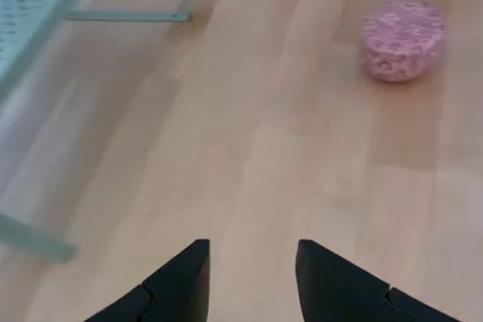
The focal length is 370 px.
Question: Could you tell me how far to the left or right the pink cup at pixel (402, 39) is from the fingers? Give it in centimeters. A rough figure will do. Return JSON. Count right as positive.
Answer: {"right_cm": 13}

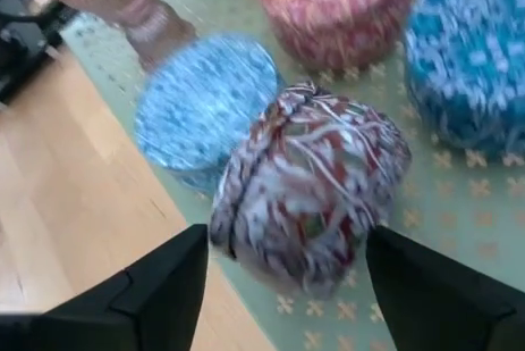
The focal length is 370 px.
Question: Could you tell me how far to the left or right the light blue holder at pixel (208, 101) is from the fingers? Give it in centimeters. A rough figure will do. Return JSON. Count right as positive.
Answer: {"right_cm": -3}

